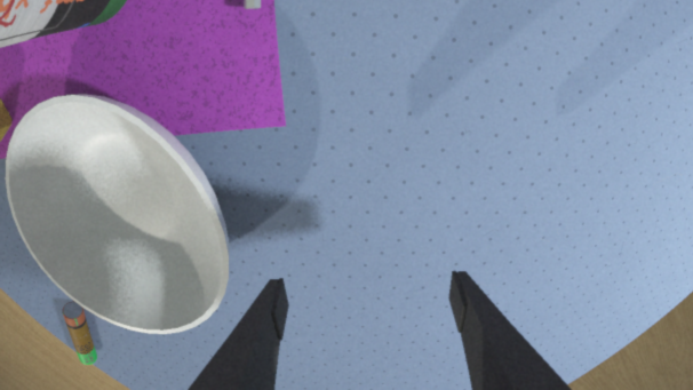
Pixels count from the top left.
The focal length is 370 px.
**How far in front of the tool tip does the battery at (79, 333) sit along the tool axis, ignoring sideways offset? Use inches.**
1.5 inches.

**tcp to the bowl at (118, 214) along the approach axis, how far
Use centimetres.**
4.8 centimetres.

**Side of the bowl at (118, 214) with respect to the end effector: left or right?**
Left.

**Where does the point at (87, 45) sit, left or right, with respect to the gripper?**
Left.

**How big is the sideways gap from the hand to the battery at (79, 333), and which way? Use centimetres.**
22.3 centimetres left.

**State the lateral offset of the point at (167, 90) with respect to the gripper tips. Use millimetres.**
93 millimetres left.

